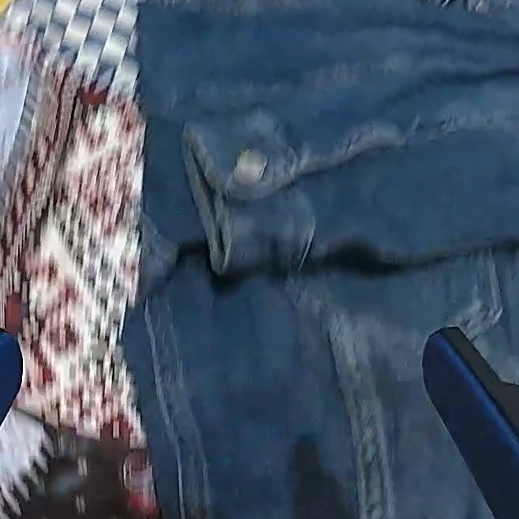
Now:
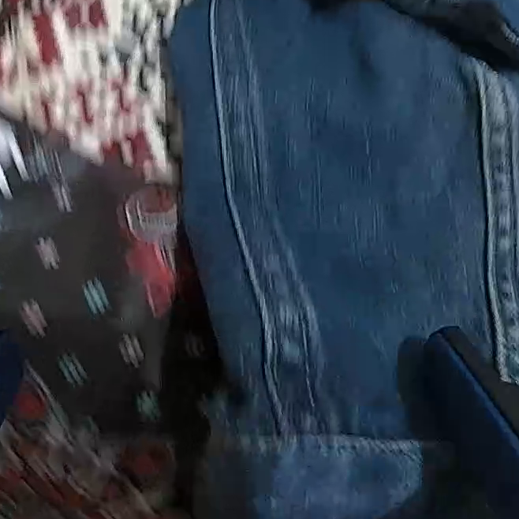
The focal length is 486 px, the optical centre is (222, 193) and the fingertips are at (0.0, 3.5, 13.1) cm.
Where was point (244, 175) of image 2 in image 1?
[184, 441]
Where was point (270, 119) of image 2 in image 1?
[195, 397]
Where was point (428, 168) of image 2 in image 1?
[309, 408]
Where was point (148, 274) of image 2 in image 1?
[142, 508]
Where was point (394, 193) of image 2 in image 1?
[288, 431]
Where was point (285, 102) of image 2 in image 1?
[203, 383]
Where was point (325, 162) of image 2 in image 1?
[236, 420]
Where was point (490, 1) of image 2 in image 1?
[357, 239]
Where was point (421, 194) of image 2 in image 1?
[303, 430]
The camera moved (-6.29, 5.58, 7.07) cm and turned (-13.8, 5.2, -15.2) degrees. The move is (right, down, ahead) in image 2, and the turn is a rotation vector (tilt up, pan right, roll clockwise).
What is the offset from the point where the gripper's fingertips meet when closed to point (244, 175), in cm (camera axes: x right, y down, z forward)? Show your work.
Match in image 1: (184, 441)
Lens distortion: too large to triangulate
Depth ≈ 13.9 cm
Right of the camera = (x - centre x) · depth / focal length = (244 - 222) · 13.9 / 486 = 0.6 cm
Down from the camera = (y - centre y) · depth / focal length = (175 - 193) · 13.9 / 486 = -0.5 cm
From the fingertips = (right, down, depth) - fingertips = (0.6, -0.5, 13.9) - (0.0, 3.5, 13.1) = (0.6, -4.0, 0.8) cm
Between the fingers? no
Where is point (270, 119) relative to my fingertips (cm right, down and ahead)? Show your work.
Match in image 1: (195, 397)
Lens distortion: significant, but it mostly cancels in the depth
Corrected for the turn = (195, 397) rotated by (13.8, -5.2, 15.2) degrees = (119, 254)
Shift in x = 119 - 270 = -151 px
Pixels from centre = 119 - 222 = -103 px
Depth = (focal length · move right - pixels from centre · move ahead) / shift = (486 · (-6.29) - (-103) · 7.07) / (-151) = (-3056.94 - (-728.21)) / (-151) = -2328.73 / (-151) = 15.4 cm
Right of the camera = (x - centre x) · depth / focal length = (270 - 222) · 15.4 / 486 = 1.5 cm
Down from the camera = (y - centre y) · depth / focal length = (119 - 193) · 15.4 / 486 = -2.3 cm
From the fingertips = (right, down, depth) - fingertips = (1.5, -2.3, 15.4) - (0.0, 3.5, 13.1) = (1.5, -5.8, 2.3) cm
Between the fingers? no
